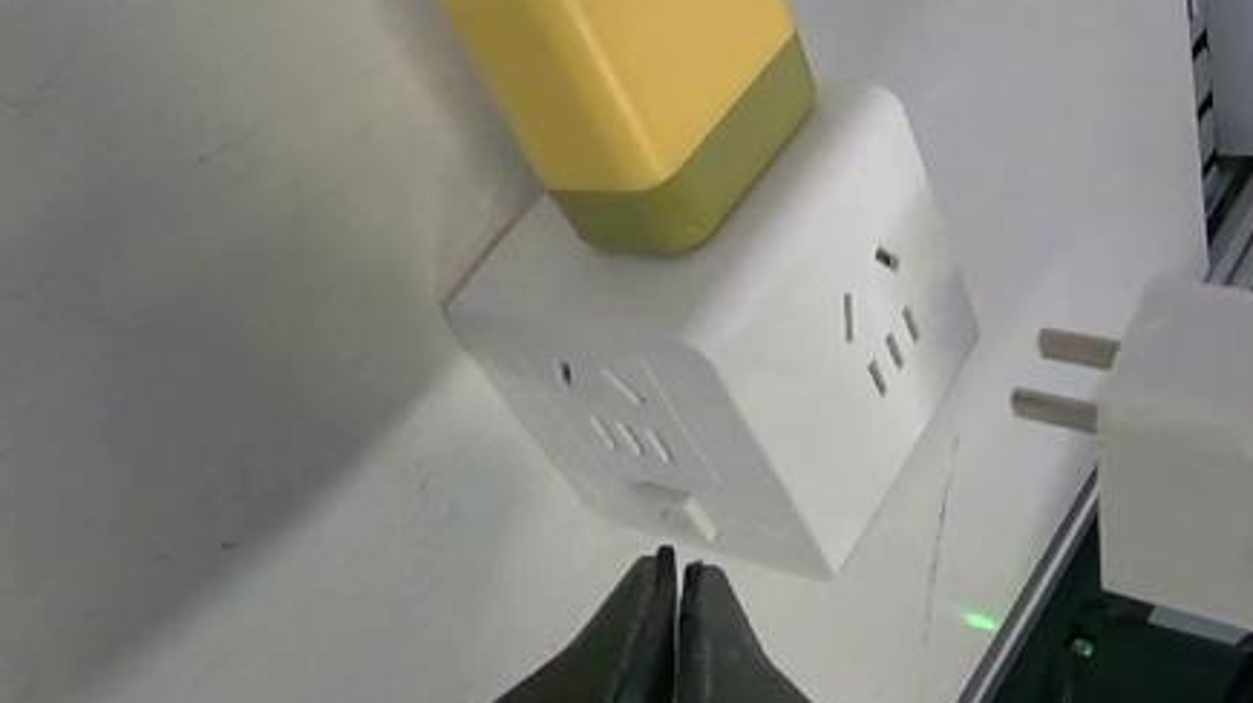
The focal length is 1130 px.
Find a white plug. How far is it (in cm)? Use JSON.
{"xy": [738, 393], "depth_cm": 15.8}
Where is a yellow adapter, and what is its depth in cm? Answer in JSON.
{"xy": [623, 18], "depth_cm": 14.3}
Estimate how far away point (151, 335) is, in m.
0.153
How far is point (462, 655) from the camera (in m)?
0.205
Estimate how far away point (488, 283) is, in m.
0.185
